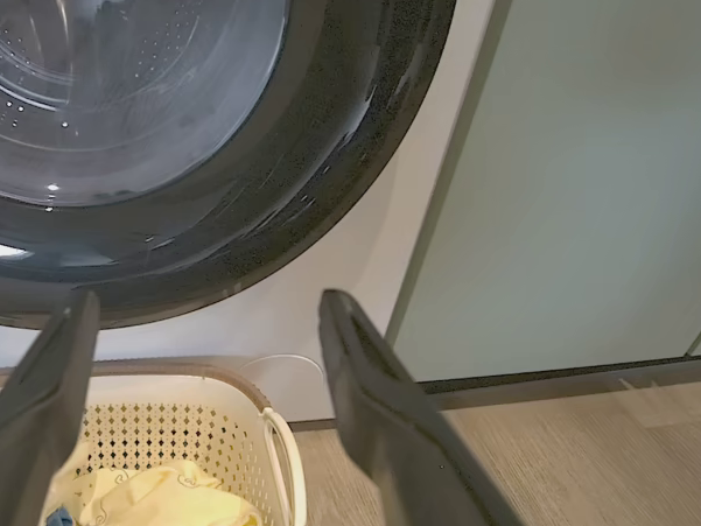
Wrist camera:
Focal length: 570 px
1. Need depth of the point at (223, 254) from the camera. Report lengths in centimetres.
42.3 centimetres
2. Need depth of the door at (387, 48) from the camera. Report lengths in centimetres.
36.5 centimetres
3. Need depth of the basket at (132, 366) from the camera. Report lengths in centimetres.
51.8 centimetres
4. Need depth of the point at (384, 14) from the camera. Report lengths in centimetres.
35.3 centimetres
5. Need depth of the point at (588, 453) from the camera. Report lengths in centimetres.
77.7 centimetres
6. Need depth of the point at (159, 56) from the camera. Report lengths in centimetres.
36.4 centimetres
